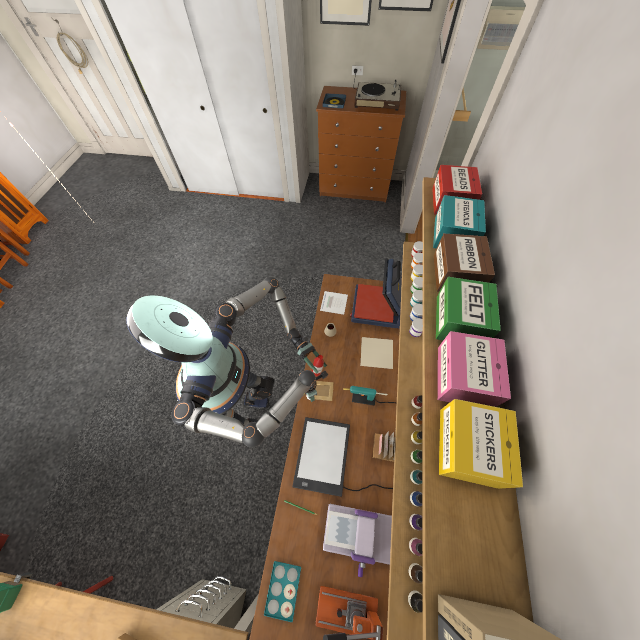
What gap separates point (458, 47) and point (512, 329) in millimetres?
2130

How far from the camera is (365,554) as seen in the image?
3.901 ft

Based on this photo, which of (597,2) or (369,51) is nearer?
(597,2)

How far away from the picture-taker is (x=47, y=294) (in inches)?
116.44

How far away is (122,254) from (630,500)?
12.633 feet

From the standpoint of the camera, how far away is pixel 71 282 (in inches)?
119.17

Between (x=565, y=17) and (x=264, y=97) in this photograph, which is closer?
(x=565, y=17)

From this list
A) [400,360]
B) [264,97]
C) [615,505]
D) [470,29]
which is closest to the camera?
[615,505]

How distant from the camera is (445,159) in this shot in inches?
135.62

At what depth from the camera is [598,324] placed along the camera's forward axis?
518mm

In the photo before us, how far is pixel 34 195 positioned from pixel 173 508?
12.933ft

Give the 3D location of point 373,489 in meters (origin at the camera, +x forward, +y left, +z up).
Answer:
(1.402, -0.245, -0.777)

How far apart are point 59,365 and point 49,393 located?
241 millimetres

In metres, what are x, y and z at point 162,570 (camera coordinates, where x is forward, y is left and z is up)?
(1.883, 0.969, -1.541)

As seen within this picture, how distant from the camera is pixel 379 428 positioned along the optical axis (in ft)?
5.041

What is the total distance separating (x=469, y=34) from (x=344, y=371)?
2.192 m

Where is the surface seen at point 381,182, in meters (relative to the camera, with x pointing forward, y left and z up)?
(3.311, -0.665, 1.487)

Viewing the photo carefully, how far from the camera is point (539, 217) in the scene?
0.736 m

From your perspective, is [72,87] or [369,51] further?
[72,87]

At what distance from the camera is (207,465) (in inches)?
85.65

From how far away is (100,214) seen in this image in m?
3.519

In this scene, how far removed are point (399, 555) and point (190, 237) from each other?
3312mm

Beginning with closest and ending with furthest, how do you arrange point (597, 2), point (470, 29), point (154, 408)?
point (597, 2) < point (470, 29) < point (154, 408)
